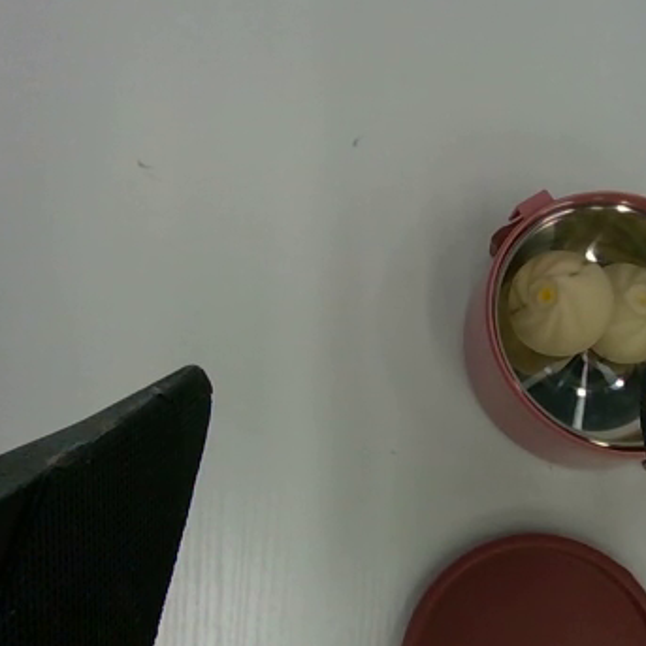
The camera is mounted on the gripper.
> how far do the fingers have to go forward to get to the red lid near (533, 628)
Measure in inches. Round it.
Only counting the approach direction, the red lid near (533, 628) is forward of the fingertip plane by 1 inch.
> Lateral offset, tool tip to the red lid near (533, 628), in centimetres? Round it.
For the fingers to line up with the red lid near (533, 628), the hand should shift 6 centimetres to the right.
